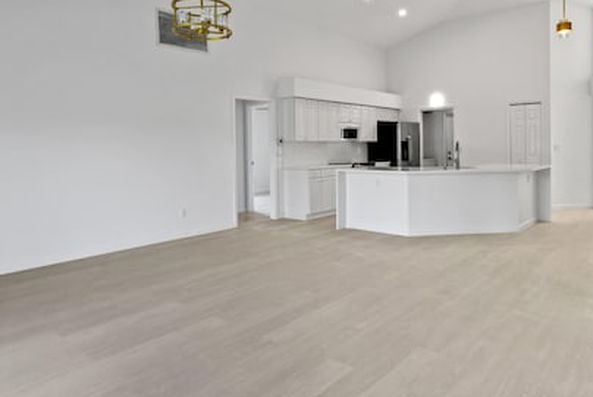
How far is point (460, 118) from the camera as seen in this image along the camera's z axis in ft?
30.5

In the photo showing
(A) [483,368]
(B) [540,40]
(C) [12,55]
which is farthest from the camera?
(B) [540,40]

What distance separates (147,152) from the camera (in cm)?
626

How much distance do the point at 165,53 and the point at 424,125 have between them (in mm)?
6240

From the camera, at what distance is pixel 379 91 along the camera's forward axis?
989cm

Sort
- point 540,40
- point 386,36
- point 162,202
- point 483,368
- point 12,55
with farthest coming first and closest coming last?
point 386,36
point 540,40
point 162,202
point 12,55
point 483,368

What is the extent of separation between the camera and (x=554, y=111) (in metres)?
8.08

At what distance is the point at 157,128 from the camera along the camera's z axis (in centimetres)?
633

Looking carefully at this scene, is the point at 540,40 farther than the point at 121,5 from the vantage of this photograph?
Yes

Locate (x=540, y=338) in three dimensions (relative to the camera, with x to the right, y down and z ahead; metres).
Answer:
(1.61, 0.91, 2.96)

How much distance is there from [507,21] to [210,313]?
8.04 meters

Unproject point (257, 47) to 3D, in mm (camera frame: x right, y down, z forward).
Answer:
(-640, -2537, 7445)

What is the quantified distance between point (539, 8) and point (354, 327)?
25.3ft

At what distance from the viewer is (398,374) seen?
2.61 metres

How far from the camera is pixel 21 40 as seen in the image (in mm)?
5069

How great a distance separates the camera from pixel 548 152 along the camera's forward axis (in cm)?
814

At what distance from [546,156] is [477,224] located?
316cm

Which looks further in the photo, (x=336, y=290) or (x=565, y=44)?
(x=565, y=44)

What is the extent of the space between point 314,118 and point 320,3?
78.4 inches

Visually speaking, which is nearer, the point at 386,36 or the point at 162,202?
the point at 162,202

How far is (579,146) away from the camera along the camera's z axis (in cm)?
828

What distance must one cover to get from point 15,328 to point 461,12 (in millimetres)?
8951

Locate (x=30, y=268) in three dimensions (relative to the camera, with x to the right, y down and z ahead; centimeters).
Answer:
(-295, 75, 538)
